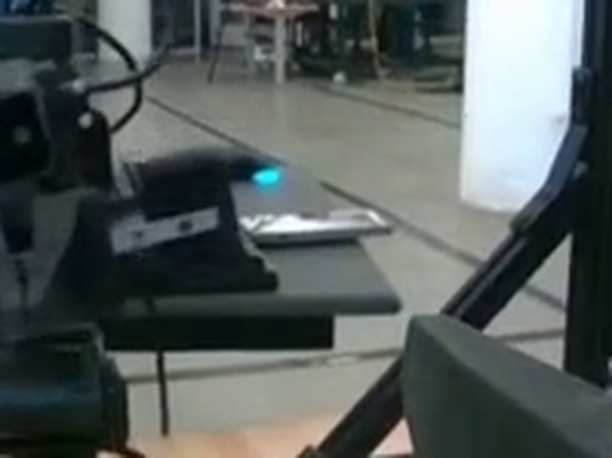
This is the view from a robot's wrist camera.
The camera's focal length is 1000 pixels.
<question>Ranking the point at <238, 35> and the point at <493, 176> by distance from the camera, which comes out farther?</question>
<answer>The point at <238, 35>.</answer>
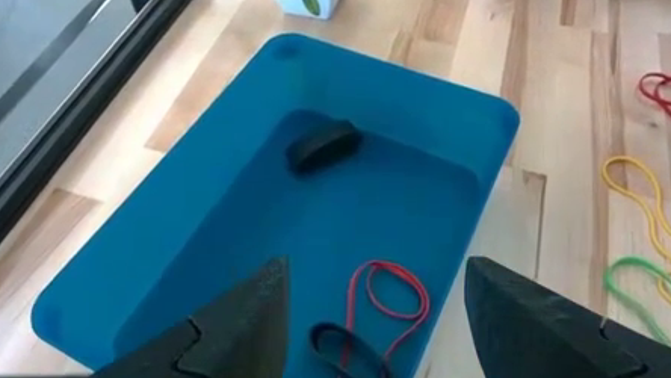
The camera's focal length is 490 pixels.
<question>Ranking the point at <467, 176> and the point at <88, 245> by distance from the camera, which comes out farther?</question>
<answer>The point at <467, 176>.</answer>
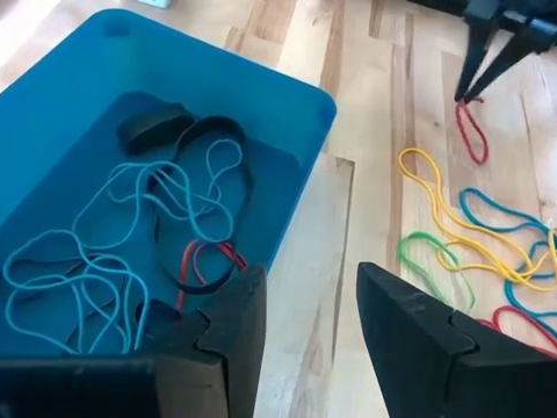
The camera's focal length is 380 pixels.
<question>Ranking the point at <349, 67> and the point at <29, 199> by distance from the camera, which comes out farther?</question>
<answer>The point at <349, 67>.</answer>
